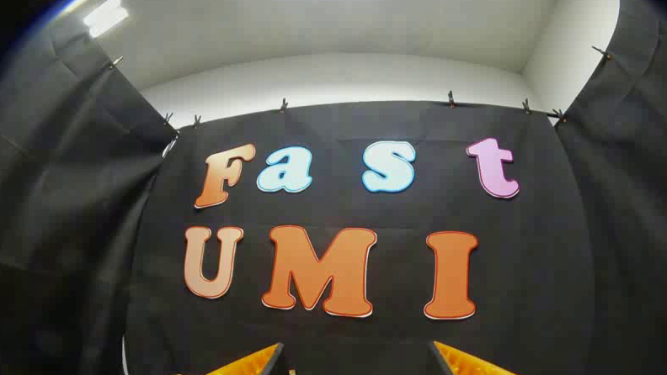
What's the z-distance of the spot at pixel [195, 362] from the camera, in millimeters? About 717 mm
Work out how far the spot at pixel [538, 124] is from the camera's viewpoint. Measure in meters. About 0.949 m
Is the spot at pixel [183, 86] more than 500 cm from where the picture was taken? No
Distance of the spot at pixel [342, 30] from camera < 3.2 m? Yes
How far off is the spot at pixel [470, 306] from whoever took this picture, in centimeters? About 62.6 cm
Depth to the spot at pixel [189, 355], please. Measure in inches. About 29.0 in
